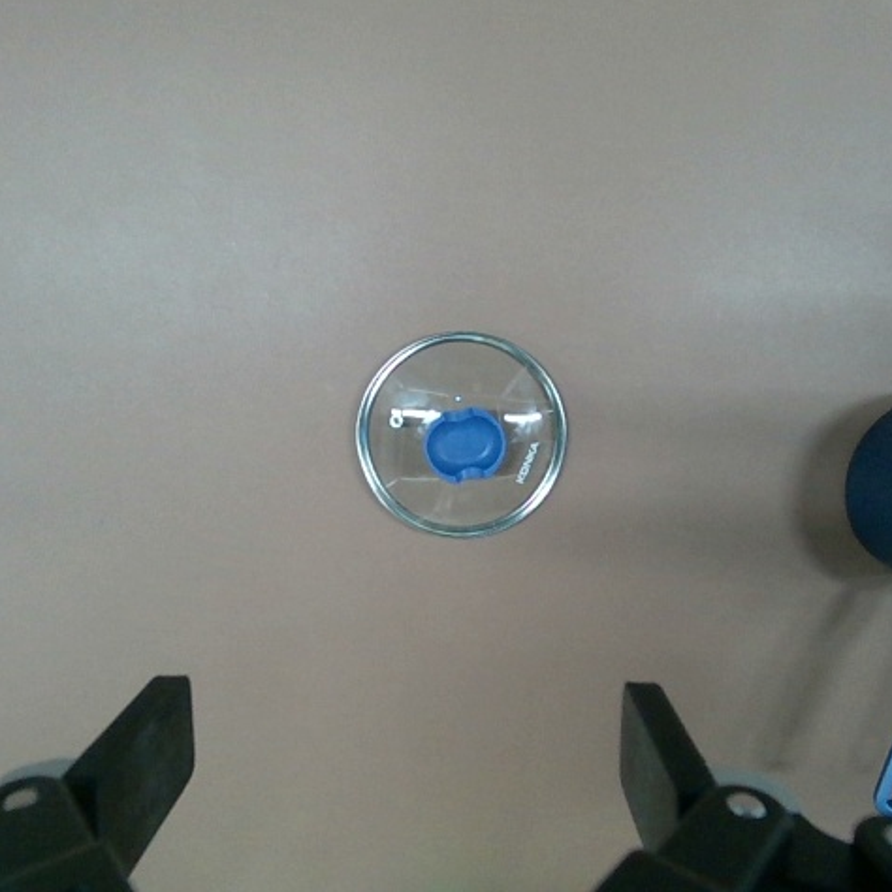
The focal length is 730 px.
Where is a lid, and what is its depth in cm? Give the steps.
Location: (461, 435)
Edge pixels: (358, 433), (565, 433)
Apparent size = 565 - 358 = 207 px
True size ≈ 17.3 cm
Depth = focal length * true size / apparent size = 730 * 17.3 / 207 = 61.0 cm
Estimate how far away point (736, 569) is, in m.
0.637
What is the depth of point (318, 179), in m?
0.578
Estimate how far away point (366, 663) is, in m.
0.643
